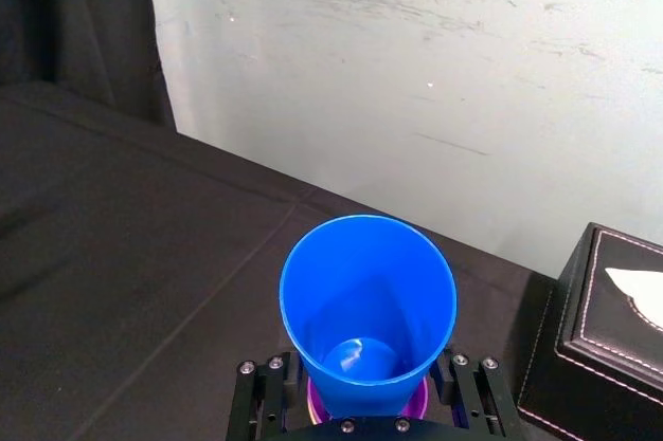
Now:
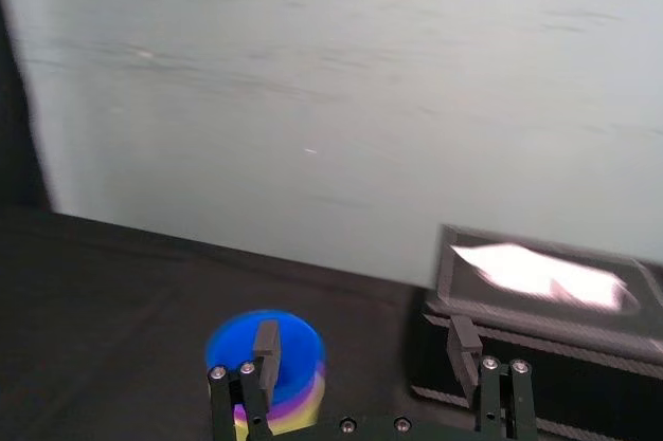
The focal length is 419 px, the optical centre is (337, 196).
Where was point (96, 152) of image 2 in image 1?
[212, 62]
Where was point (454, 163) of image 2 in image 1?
[608, 120]
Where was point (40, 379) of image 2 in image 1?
[156, 311]
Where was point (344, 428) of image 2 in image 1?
on the gripper
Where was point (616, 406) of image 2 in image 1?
out of view
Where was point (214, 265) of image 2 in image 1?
[317, 213]
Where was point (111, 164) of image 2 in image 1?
[225, 75]
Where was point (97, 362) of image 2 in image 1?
[204, 303]
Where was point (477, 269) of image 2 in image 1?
[630, 298]
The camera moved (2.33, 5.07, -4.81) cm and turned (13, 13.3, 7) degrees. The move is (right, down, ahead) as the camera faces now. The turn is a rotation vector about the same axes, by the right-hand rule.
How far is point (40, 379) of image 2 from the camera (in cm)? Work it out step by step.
Match in image 1: (156, 311)
Lens distortion: small
With the camera's turn undone = (156, 311) rotated by (-13, -13.3, -7) degrees = (22, 485)
Shift in y = 485 − 379 = 106 px
Pixels from centre = 485 − 196 = 289 px
Depth = (focal length × move down − pixels from centre × move ahead) / shift = (419 × 5.07 − 289 × (-4.81)) / 106 = (2124.33 − (-1390.09)) / 106 = 3514.42 / 106 = 33.2 cm
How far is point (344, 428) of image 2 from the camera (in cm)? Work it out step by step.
Match in image 1: it moves with the camera, so can't triangulate
Depth ≈ 11.8 cm
